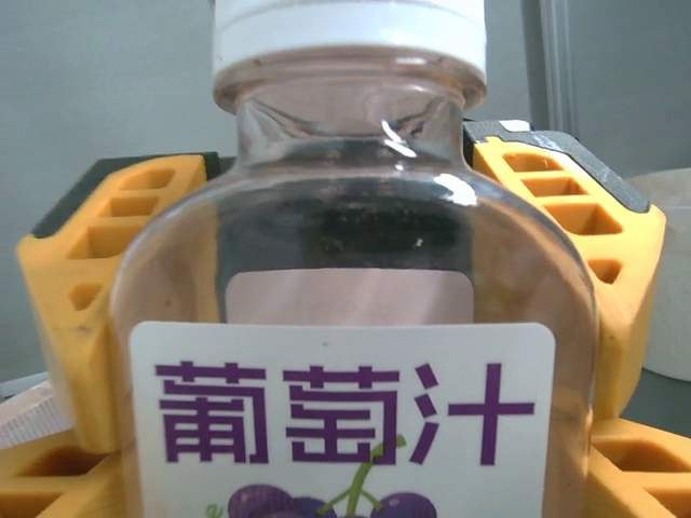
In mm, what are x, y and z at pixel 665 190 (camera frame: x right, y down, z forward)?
(595, -126, 770)

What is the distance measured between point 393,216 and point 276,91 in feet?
0.099

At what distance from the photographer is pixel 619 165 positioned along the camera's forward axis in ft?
2.574

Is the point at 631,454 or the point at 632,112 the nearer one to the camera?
the point at 631,454

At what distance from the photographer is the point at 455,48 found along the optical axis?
66mm

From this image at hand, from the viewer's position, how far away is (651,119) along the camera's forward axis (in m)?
0.766

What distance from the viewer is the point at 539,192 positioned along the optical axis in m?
0.088

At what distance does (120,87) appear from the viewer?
655mm

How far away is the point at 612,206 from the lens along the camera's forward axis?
0.257 ft

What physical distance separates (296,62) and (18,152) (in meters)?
0.791

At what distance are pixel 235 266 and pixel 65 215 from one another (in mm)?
52

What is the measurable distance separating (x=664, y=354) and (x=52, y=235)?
0.770 metres

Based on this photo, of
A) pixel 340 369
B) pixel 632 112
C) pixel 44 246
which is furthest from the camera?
pixel 632 112

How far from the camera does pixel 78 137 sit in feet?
2.187

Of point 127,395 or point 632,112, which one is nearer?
point 127,395

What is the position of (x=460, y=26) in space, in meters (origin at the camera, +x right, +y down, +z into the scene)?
(0.019, -0.036, 0.066)

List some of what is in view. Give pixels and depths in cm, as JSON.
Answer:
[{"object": "bottle", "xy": [356, 324], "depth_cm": 5.1}]

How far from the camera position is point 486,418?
5.2 cm
